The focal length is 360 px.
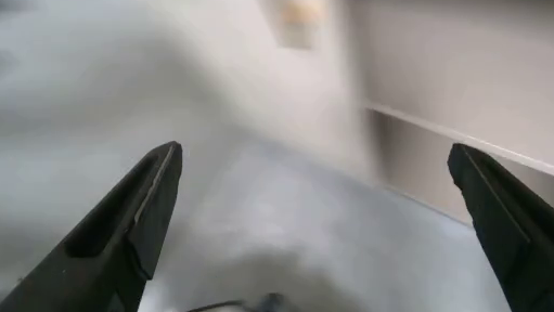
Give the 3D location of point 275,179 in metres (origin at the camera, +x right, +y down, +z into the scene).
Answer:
(-0.002, 0.063, 0.958)

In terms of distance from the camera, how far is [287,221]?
2.936 ft

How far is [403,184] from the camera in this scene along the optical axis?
0.664 metres

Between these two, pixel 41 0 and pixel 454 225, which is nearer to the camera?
pixel 41 0

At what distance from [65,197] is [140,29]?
0.331 metres

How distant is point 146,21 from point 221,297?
25.13 inches

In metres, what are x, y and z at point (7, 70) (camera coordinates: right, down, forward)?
(-0.360, -0.114, 0.488)

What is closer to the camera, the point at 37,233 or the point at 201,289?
the point at 37,233

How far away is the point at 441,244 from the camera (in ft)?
2.393

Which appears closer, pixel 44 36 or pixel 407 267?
pixel 44 36

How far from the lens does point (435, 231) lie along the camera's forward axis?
745 mm

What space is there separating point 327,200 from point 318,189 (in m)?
0.042

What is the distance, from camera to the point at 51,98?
1.788 ft

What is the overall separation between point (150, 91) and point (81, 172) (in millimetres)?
192

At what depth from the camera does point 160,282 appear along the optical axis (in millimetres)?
960

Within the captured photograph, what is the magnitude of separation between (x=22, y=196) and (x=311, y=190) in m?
0.592

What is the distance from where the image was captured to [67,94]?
55.9cm

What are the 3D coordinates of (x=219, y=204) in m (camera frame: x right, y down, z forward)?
(-0.158, 0.134, 0.991)

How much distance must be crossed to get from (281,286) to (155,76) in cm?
53.9

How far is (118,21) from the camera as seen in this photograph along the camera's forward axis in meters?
0.557

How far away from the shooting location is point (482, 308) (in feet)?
2.141
